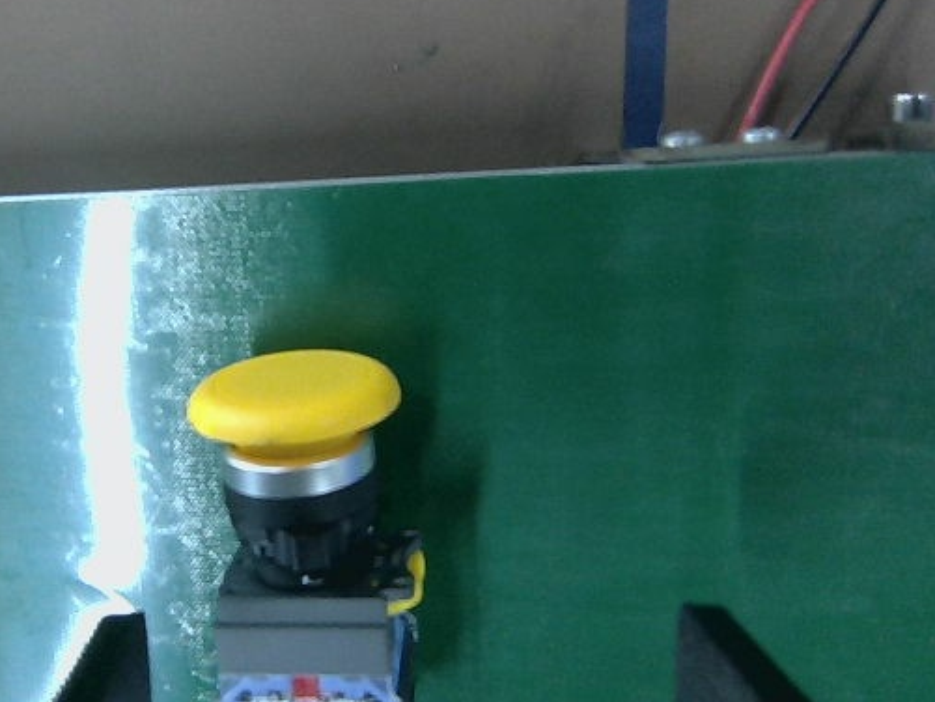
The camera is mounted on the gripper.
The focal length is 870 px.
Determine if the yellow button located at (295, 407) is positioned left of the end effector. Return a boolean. True
